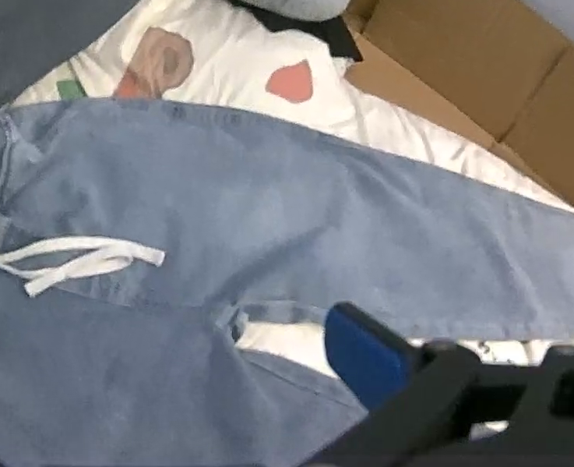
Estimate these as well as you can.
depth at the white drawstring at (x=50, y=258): 50.9 centimeters
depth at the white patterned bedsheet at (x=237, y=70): 67.9 centimeters
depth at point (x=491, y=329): 66.4 centimeters
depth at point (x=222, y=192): 61.4 centimeters
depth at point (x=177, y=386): 50.3 centimeters
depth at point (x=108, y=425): 46.5 centimeters
